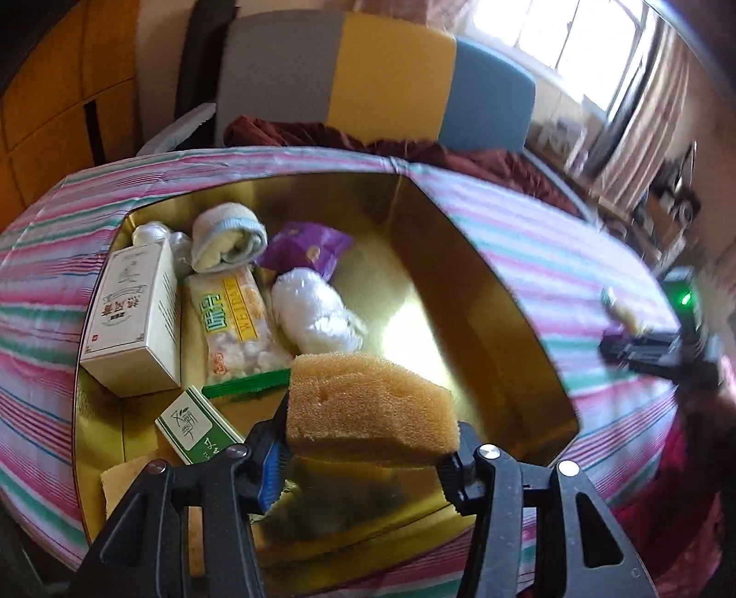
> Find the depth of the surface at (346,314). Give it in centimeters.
The depth is 17.1 centimeters.
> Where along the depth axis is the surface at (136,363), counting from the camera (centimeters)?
The camera is 11.6 centimeters from the surface at (136,363).
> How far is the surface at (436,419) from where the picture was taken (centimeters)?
I'd say 8.1 centimeters.
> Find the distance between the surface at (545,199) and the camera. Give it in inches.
Depth: 25.1 inches.
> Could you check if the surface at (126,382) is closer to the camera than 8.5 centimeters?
No
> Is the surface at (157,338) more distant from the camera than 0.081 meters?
Yes
